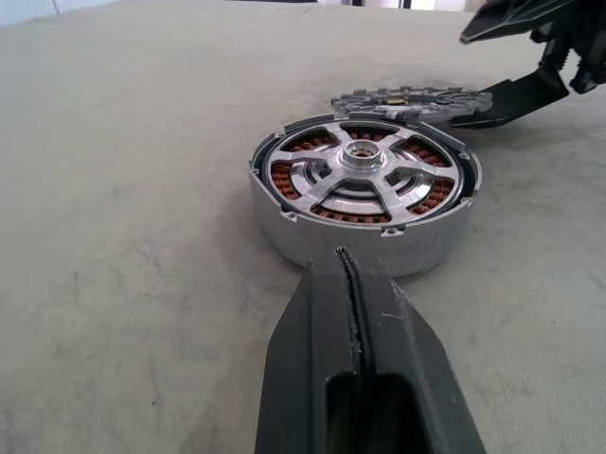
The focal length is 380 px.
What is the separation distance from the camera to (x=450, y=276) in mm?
137

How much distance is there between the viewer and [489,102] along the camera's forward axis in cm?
19.4

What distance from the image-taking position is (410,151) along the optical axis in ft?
0.519

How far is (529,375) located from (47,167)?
0.243 metres

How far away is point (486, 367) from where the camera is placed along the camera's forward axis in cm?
10.8

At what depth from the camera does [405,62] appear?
13.26 inches

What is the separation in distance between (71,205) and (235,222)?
8.3 cm

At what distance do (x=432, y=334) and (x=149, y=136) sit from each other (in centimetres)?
21.8

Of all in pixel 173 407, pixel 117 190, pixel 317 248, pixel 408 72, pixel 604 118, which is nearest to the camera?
pixel 173 407

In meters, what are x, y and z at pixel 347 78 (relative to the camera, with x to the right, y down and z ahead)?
(0.037, -0.124, 0.305)

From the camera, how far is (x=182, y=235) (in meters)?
0.159

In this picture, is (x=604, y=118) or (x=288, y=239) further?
(x=604, y=118)

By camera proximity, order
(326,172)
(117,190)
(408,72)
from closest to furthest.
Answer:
(326,172) → (117,190) → (408,72)

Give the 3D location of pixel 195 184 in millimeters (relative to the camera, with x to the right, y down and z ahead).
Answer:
(-55, -22, 189)

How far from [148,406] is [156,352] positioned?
0.67 inches

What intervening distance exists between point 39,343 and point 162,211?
0.073 metres

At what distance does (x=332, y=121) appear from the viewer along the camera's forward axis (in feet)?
0.576

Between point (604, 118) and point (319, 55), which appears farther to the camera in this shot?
point (319, 55)

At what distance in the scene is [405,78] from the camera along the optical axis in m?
0.306

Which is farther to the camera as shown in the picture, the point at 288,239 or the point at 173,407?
the point at 288,239

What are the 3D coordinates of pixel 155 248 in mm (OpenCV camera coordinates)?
(-61, 8, 153)

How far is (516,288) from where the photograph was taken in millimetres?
131

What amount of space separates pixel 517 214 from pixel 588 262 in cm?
3.4
